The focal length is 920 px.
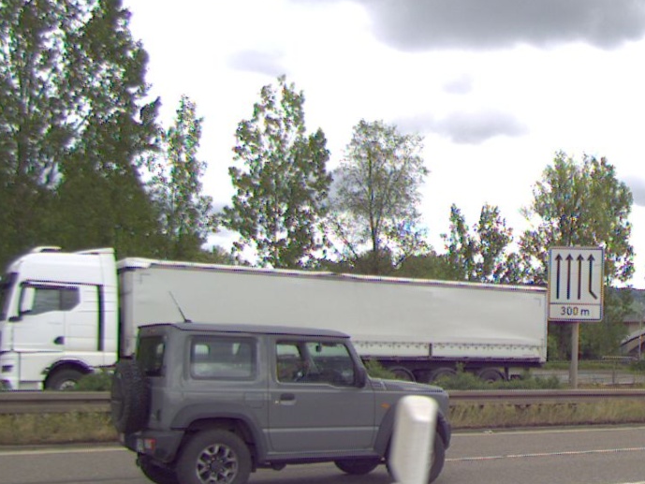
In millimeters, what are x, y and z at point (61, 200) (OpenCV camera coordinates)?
(-11059, -1547, 43776)

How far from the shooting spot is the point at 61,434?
8954 millimetres

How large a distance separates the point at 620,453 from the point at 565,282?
25.1 feet

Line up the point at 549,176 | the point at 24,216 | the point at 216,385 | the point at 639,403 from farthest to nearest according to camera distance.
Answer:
the point at 549,176 → the point at 24,216 → the point at 639,403 → the point at 216,385

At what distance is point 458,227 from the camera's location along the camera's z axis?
199 ft

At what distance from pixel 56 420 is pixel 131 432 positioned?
653 mm

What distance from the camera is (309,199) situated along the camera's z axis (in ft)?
165

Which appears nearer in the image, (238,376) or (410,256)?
(238,376)

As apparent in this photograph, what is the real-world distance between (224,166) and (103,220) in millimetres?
9279

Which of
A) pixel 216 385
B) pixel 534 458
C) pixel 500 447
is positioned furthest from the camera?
pixel 500 447

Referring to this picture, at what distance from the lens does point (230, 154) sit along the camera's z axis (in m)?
51.0

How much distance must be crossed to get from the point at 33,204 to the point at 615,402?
2916cm

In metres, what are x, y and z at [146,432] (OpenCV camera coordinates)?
(-1.60, 1.70, 8.88)

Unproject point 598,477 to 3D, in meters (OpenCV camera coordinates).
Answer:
(3.18, 2.61, 10.19)

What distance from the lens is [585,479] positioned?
396 inches

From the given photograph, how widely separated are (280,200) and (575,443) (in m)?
38.1

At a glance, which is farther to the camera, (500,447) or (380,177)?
(380,177)

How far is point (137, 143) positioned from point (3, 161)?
5043 millimetres

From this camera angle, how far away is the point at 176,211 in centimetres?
4636

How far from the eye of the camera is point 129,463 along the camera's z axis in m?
8.78

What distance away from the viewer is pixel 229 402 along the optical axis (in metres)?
9.23

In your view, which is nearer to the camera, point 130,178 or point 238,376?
point 238,376

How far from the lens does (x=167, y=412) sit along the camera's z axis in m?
8.99
